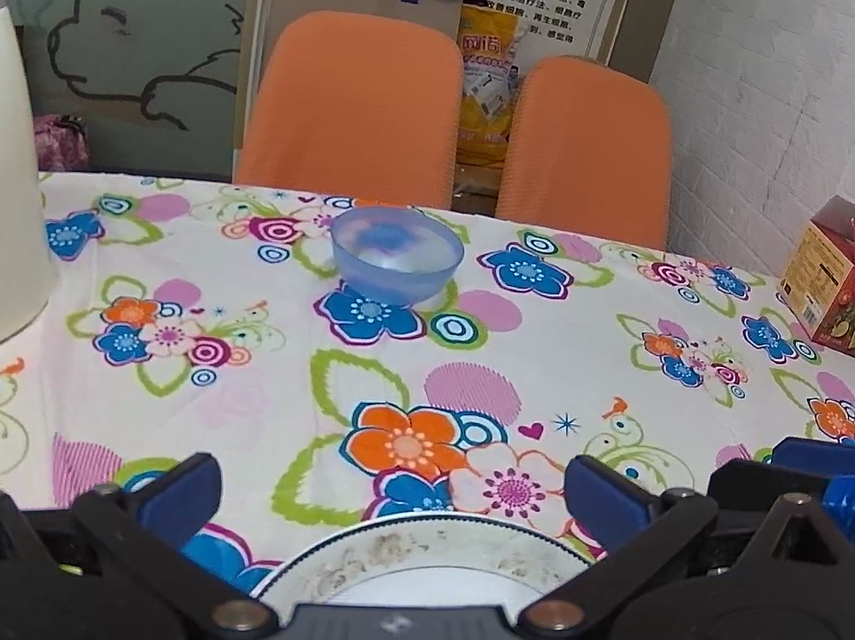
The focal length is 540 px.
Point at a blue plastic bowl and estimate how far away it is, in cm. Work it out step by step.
Pixel: (385, 241)
Edges: (334, 256), (463, 256)
Apparent span = 463 - 334 = 129 px
Actual span ~ 9.8 cm
Distance = focal length * actual span / apparent span = 540 * 9.8 / 129 = 41.0 cm
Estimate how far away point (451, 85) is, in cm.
85.7
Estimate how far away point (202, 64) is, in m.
1.287
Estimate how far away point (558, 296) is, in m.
0.464
